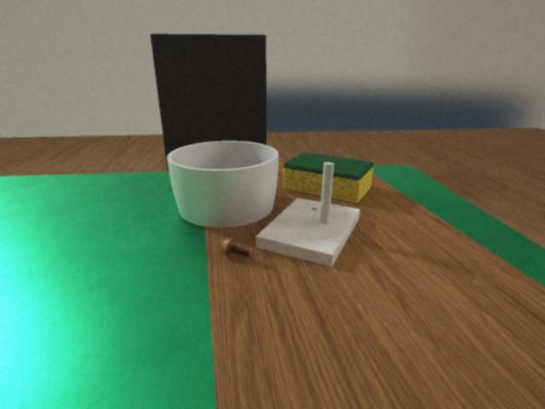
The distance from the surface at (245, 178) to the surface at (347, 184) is 13.4 cm.
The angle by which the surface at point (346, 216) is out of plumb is 90 degrees.
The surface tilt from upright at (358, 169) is 89 degrees.
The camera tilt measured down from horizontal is 24 degrees.
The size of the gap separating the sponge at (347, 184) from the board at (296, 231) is 3.7 cm.
